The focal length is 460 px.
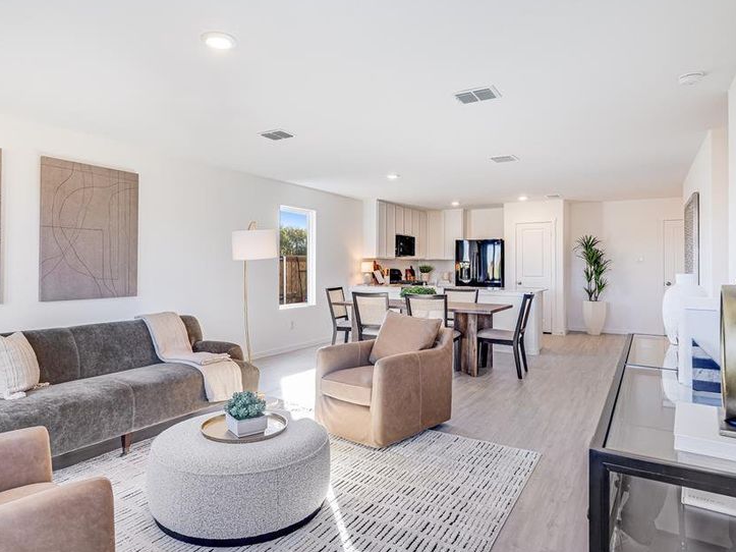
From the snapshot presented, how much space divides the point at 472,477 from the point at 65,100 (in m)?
3.69

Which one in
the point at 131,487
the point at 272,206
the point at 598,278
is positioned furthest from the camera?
the point at 598,278

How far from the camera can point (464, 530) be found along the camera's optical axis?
7.38 feet

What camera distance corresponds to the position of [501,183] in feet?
22.2

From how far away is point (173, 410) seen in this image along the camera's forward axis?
3.30 metres

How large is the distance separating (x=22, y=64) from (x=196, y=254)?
8.92 feet

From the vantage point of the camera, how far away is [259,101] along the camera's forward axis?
3.24 m

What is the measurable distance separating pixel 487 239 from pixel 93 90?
7.83 meters

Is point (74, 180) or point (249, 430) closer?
point (249, 430)

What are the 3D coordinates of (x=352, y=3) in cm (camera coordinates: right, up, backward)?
(-7, 122, -205)

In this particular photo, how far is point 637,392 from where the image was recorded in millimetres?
1809

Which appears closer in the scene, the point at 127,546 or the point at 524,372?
the point at 127,546

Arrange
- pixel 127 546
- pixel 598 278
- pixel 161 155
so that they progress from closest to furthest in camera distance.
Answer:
pixel 127 546 → pixel 161 155 → pixel 598 278

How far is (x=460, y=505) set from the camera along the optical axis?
8.12ft

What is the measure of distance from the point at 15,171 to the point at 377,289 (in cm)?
444

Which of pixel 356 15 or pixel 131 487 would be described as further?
pixel 131 487

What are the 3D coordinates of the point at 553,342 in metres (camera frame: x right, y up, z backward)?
(2.96, -1.07, -7.69)

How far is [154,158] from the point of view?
182 inches

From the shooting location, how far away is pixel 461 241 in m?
9.80

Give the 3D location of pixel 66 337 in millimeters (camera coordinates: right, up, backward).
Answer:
(-2270, -463, -3373)

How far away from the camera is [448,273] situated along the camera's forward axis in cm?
1012

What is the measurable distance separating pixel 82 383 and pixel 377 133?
303cm

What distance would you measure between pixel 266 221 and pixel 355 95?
3.25 metres
